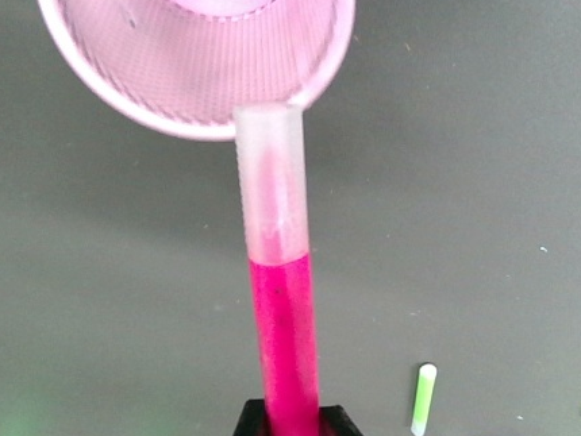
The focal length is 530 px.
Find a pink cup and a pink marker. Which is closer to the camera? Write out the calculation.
Pink cup: pixel (184, 23), depth ≈ 22.6 cm
Pink marker: pixel (270, 161), depth ≈ 11.0 cm
Depths: 11.0 < 22.6
Answer: pink marker
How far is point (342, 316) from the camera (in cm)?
42.3
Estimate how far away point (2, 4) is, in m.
0.23
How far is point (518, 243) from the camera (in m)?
0.39
